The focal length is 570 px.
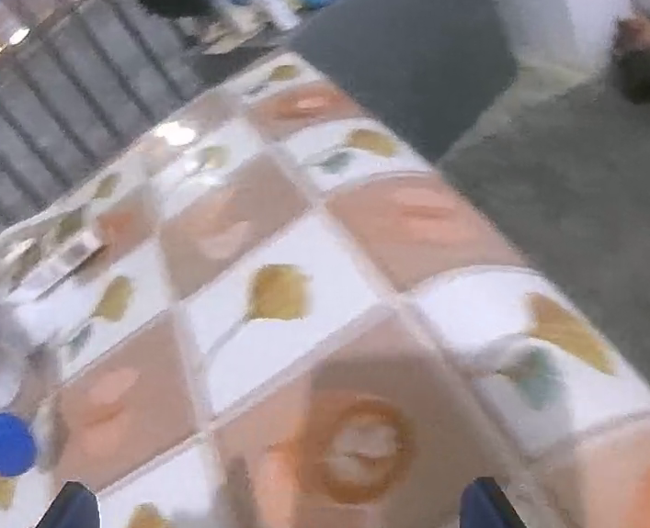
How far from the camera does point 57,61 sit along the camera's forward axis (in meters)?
1.991

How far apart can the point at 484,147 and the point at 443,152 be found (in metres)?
0.096

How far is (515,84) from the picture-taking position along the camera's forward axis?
1241 millimetres

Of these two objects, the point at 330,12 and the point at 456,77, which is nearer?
the point at 330,12

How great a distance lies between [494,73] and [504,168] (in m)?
0.339

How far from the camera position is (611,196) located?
2.799 ft

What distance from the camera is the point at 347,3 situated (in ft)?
3.190

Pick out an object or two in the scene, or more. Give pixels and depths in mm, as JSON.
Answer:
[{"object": "grey bench", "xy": [412, 17], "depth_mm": 1065}]

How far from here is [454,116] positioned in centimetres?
118.5

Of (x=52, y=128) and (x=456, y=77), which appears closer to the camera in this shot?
(x=456, y=77)

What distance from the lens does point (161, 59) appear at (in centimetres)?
216.0

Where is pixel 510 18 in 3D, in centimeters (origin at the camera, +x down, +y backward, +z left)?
(-57.5, -117.2, -42.6)

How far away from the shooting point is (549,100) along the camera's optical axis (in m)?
1.137

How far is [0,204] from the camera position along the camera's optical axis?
207.4cm

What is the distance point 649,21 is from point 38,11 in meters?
2.109

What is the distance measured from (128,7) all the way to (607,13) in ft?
5.726

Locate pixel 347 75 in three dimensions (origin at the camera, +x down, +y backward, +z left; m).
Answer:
(-0.347, -1.002, -0.043)

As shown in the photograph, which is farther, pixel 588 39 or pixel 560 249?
pixel 588 39
